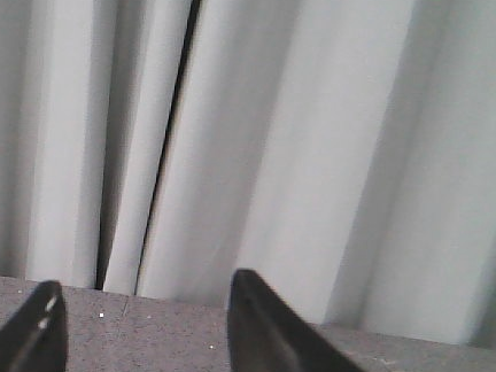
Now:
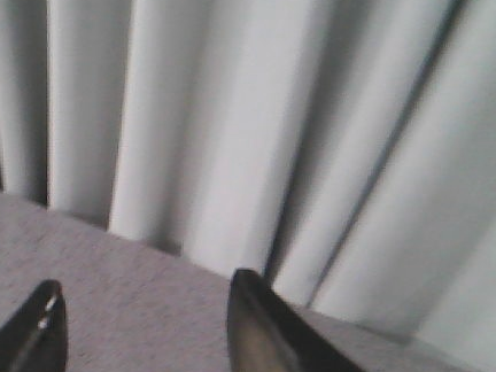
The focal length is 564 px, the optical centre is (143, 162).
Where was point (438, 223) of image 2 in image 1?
[211, 196]
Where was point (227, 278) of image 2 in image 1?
[65, 285]
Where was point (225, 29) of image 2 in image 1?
[27, 68]
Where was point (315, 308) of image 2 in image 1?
[140, 293]
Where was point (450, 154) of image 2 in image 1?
[202, 135]
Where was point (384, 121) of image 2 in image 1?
[152, 117]
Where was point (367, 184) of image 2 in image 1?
[154, 172]
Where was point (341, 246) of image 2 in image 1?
[148, 231]
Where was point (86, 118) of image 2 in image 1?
out of view
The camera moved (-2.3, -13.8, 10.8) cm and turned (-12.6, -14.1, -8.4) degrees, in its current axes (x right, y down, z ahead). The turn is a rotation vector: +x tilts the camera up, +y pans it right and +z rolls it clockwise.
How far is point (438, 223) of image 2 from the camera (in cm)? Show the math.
Same point in image 1: (211, 196)
Lens distortion: small
Without the rotation = (211, 196) rotated by (12.6, 14.1, 8.4) degrees = (364, 90)
Parallax in y = 90 − 223 = -133 px
Pixels from centre = 90 − 162 = -72 px
Depth = (focal length × move down − pixels from centre × move ahead) ÷ parallax = (564 × (-13.8) − (-72) × 10.8) ÷ (-133) = (-7783.2 − (-777.6)) ÷ (-133) = -7005.6 ÷ (-133) = 52.7 cm
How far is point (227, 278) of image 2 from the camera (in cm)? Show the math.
Same point in image 1: (65, 285)
Lens distortion: small
Without the rotation = (65, 285) rotated by (12.6, 14.1, 8.4) degrees = (197, 156)
Parallax in y = 156 − 278 = -122 px
Pixels from centre = 156 − 162 = -6 px
Depth = (focal length × move down − pixels from centre × move ahead) ÷ parallax = (564 × (-13.8) − (-6) × 10.8) ÷ (-122) = (-7783.2 − (-64.8)) ÷ (-122) = -7718.4 ÷ (-122) = 63.3 cm
